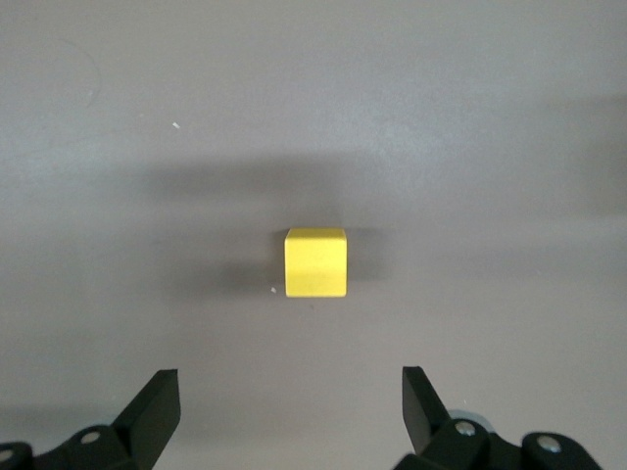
Prompt: Does the small bright yellow cube located at (x=316, y=252) lie on the left-hand or right-hand side of the gripper?
Response: right

Prompt: vertical distance from gripper axis to the small bright yellow cube located at (x=316, y=252) (gripper frame)?
Response: 3.1cm up

Prompt: What is the projected distance from the fingertips to the small bright yellow cube located at (x=316, y=252) along the approach direction?
Response: 14.1cm

